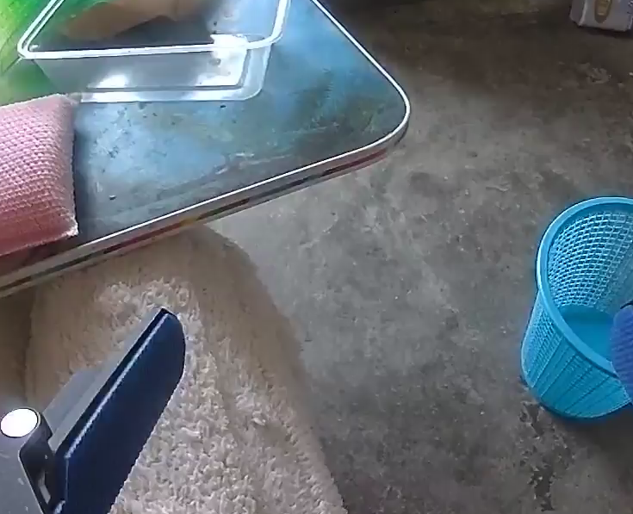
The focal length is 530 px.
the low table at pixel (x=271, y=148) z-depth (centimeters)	28
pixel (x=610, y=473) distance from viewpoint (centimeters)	59
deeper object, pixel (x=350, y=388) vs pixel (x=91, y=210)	pixel (x=350, y=388)
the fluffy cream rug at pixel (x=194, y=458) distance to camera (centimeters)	22
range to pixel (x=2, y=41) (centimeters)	30
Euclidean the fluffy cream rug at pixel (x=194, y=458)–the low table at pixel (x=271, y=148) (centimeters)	16
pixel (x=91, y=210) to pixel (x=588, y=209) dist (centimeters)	55
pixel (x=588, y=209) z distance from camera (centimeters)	58
